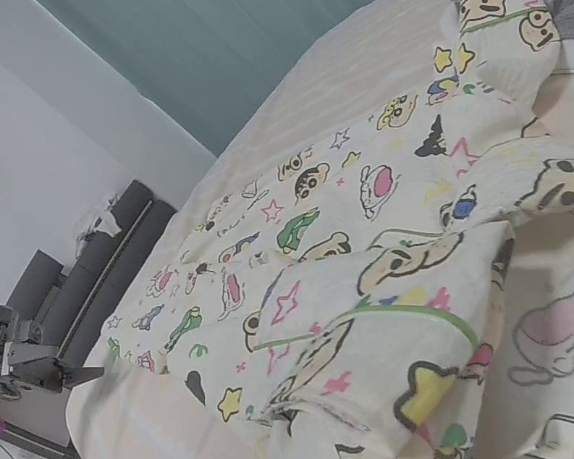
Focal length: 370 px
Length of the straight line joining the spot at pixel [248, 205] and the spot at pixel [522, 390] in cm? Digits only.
39.9
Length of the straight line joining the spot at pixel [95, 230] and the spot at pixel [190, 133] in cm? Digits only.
81.7
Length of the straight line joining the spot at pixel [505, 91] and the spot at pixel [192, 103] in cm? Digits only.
228.7
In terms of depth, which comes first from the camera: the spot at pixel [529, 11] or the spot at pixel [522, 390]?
spot at pixel [522, 390]
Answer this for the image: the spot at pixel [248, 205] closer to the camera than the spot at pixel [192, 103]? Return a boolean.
true
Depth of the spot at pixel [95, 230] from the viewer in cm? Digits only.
213.0
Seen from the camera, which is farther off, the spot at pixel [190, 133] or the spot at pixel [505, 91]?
spot at pixel [190, 133]
